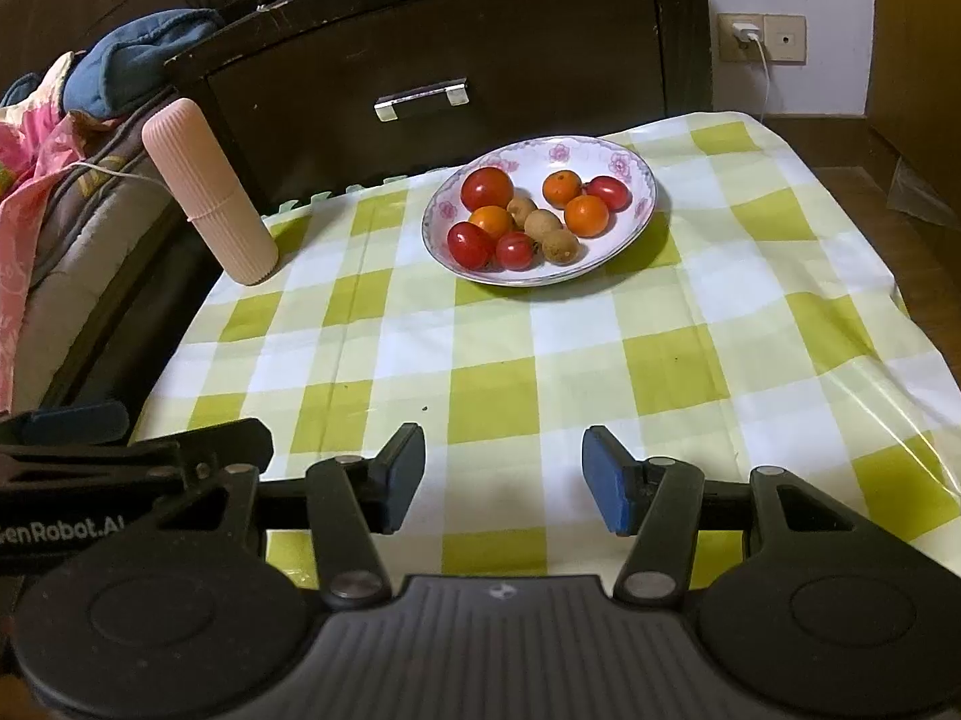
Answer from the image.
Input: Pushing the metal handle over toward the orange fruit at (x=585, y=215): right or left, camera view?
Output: Right.
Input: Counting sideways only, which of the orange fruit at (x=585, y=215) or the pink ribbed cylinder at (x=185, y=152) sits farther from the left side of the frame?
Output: The orange fruit.
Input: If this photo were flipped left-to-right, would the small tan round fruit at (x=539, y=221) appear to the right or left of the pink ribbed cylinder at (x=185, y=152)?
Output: Left.
